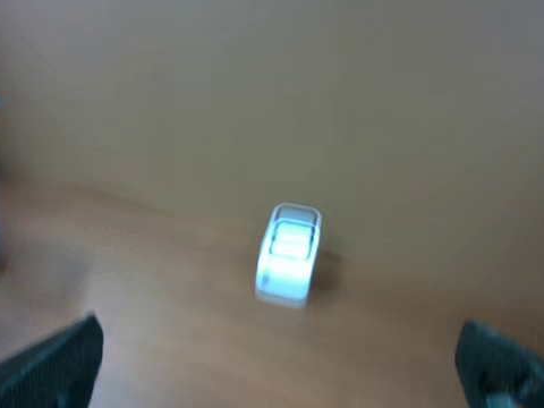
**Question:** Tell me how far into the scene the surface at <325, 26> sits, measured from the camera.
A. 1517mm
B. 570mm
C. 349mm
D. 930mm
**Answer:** B. 570mm

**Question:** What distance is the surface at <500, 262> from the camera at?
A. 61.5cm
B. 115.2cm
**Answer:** A. 61.5cm

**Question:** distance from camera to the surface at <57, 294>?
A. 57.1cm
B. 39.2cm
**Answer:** A. 57.1cm

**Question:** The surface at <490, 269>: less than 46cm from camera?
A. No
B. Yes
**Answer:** A. No

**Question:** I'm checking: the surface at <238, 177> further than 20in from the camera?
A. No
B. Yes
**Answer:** B. Yes

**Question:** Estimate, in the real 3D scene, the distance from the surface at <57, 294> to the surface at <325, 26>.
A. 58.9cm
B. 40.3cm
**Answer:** A. 58.9cm

